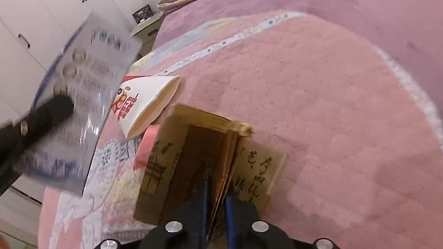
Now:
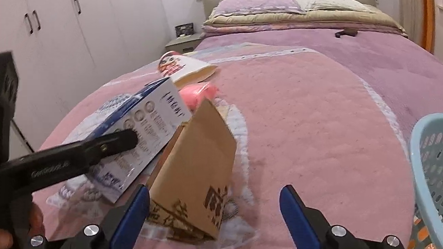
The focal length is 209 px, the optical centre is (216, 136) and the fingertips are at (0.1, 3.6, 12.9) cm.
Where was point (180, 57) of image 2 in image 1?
[130, 83]
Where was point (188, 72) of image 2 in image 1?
[144, 106]
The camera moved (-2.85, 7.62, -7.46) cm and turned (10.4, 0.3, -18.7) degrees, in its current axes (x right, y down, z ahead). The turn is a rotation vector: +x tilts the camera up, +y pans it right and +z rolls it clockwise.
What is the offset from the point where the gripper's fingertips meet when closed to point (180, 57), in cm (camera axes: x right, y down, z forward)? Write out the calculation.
Same point in image 1: (130, 83)
Lens distortion: small
Corrected for the turn = (130, 83) rotated by (-10.4, -0.3, 18.7) degrees = (147, 98)
Disparity in y = 98 - 57 = 41 px
Pixels from centre = 98 - 136 = -38 px
Depth = (focal length · move down - pixels from centre · move ahead) / disparity = (209 · 7.62 - (-38) · (-7.46)) / 41 = (1592.58 - 283.48) / 41 = 1309.1 / 41 = 31.9 cm
Right of the camera ≈ -5.9 cm
Down from the camera ≈ -13.0 cm
From the fingertips = (right, down, depth) - fingertips = (-5.9, -13.0, 31.9) - (0.1, 3.6, 12.9) = (-6.0, -16.6, 19.0) cm
Between the fingers? no
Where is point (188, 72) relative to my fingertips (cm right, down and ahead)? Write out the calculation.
Same point in image 1: (144, 106)
Lens distortion: small
Corrected for the turn = (144, 106) rotated by (-10.4, -0.3, 18.7) degrees = (151, 122)
Disparity in y = 122 - 72 = 50 px
Pixels from centre = 122 - 136 = -14 px
Depth = (focal length · move down - pixels from centre · move ahead) / disparity = (209 · 7.62 - (-14) · (-7.46)) / 50 = (1592.58 - 104.44) / 50 = 1488.14 / 50 = 29.8 cm
Right of the camera ≈ -4.2 cm
Down from the camera ≈ -9.5 cm
From the fingertips = (right, down, depth) - fingertips = (-4.2, -9.5, 29.8) - (0.1, 3.6, 12.9) = (-4.3, -13.1, 16.9) cm
Between the fingers? no
